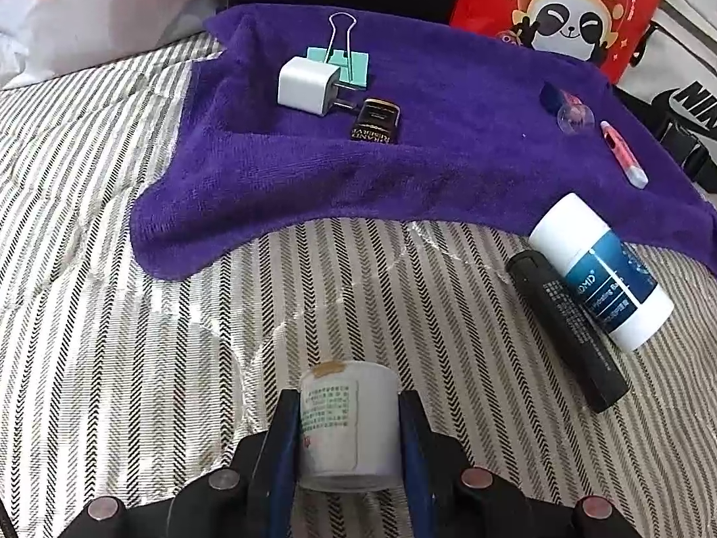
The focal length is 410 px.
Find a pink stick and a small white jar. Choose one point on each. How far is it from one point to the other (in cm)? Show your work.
Pink stick: at (625, 162), depth ~ 25.5 cm
Small white jar: at (347, 422), depth ~ 9.7 cm
Difference across the image ~ 26.4 cm
Depth difference = 25.5 - 9.7 = 15.8 cm
Distance = sqrt(difference across the image**2 + depth difference**2) = sqrt(26.4**2 + 15.8**2) = 30.8 cm
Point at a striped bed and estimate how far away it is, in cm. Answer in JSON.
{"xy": [25, 336], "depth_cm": 12.2}
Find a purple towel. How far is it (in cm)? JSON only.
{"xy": [454, 158], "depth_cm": 15.9}
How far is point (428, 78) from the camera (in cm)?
27.5
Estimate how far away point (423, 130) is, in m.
0.225
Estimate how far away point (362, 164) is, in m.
0.151
